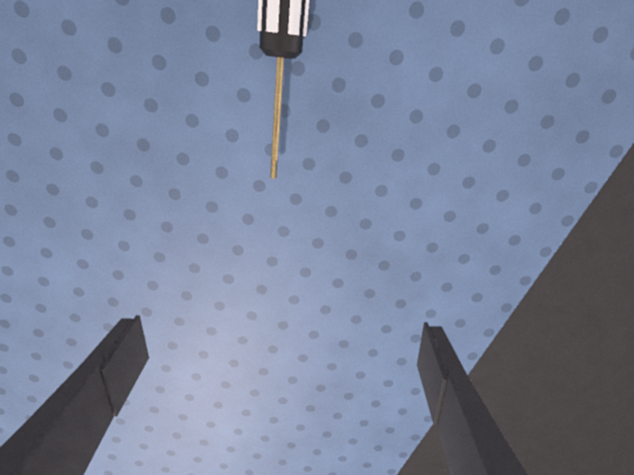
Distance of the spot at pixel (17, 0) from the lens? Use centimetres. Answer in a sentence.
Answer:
The depth is 18.8 cm.
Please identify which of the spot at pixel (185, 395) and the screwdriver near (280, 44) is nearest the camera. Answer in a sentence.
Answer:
The screwdriver near (280, 44) is closest.
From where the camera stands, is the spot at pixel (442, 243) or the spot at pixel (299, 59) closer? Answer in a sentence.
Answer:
The nearer one is the spot at pixel (299, 59).
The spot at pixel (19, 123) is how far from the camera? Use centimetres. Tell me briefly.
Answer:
21.2 cm, roughly.
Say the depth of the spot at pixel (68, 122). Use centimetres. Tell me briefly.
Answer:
Around 21.2 cm.
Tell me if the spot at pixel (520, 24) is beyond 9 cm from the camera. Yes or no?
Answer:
Yes.
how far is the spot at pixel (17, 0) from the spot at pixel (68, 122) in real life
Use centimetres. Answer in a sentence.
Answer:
It's about 5.6 cm.
